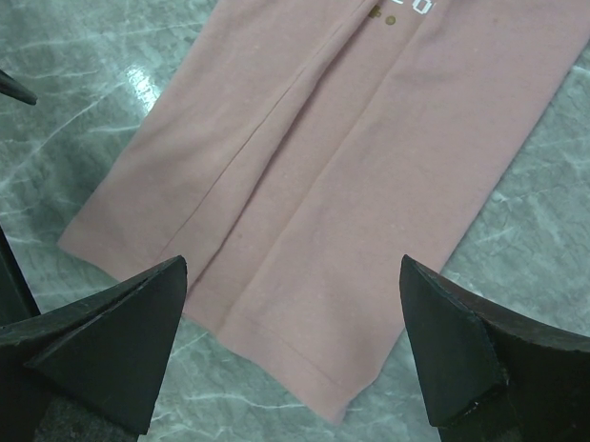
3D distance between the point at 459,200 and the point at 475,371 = 0.210 meters
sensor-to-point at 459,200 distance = 0.269 meters
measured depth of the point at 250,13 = 0.295 meters
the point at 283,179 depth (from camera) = 0.286 meters
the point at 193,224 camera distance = 0.292 meters
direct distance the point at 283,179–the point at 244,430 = 0.190 meters
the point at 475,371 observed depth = 0.081 meters
